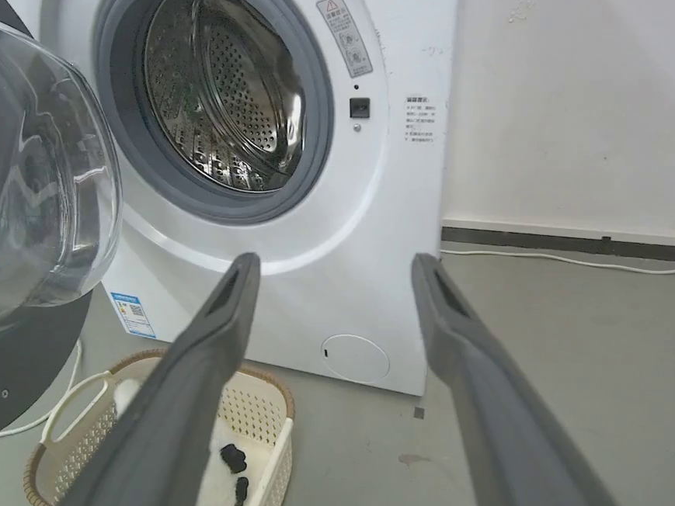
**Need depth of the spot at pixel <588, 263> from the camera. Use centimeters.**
94.1

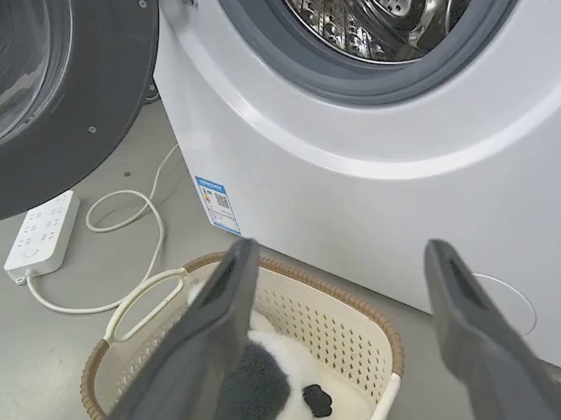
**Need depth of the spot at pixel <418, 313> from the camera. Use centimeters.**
58.0

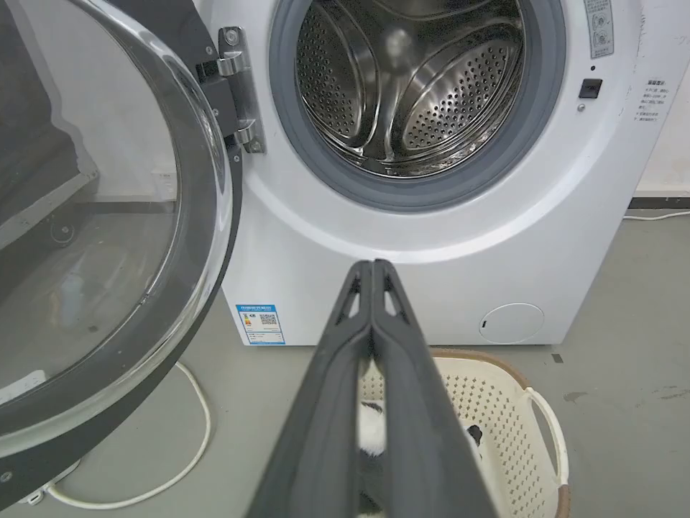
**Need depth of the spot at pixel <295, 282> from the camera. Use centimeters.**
57.7

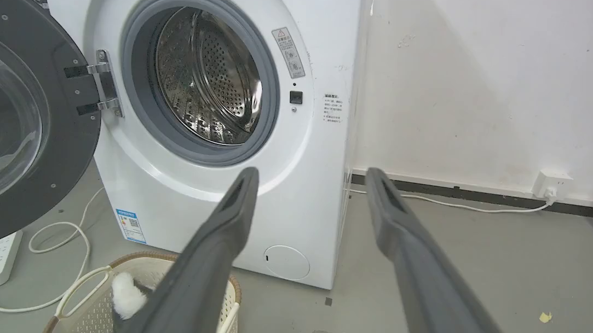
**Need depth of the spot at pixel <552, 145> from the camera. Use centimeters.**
84.0

